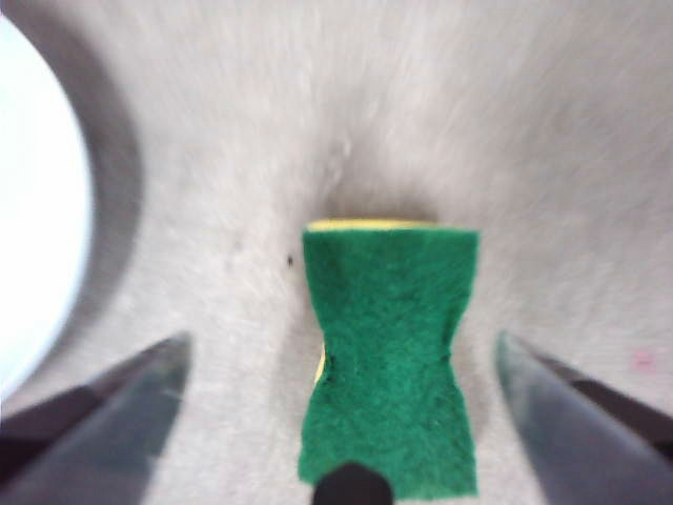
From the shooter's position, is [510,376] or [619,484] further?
[510,376]

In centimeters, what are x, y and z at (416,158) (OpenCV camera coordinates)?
(3.2, -4.1, 20.8)

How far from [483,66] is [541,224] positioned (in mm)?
74

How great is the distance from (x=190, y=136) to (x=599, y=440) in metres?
0.187

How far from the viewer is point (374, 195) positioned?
0.208 m

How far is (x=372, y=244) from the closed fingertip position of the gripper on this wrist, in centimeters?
4.9

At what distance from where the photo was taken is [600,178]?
20.8cm

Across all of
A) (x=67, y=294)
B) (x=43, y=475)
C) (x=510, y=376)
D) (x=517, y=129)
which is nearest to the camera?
(x=43, y=475)

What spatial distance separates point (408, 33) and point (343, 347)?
0.456 feet

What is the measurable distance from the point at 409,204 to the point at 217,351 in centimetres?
10.6

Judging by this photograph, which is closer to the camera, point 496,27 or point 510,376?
point 510,376

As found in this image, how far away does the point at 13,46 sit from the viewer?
0.186m

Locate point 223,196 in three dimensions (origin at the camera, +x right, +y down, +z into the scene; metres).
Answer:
(-0.053, -0.024, 0.208)

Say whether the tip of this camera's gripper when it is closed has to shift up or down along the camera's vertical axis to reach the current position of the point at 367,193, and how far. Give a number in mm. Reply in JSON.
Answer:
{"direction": "up", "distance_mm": 51}

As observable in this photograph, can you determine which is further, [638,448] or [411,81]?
[411,81]

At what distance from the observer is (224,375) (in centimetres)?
20.5

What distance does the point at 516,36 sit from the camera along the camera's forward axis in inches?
8.23

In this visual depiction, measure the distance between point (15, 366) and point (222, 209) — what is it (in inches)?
4.03

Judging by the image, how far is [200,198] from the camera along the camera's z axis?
208 millimetres

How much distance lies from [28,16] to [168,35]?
0.210 feet

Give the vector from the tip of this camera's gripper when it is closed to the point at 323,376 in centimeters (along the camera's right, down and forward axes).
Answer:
(-0.8, 2.1, 4.3)

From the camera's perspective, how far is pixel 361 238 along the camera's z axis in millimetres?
173

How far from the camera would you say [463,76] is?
20.9 cm

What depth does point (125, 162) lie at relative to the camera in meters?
0.208

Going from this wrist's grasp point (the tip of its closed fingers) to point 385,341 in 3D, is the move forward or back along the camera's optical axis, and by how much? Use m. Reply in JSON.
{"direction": "forward", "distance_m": 0.043}

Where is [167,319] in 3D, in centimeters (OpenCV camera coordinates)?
(-7.7, 3.0, 20.6)

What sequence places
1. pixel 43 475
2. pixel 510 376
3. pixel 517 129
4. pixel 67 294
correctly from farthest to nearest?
pixel 517 129 > pixel 67 294 > pixel 510 376 > pixel 43 475
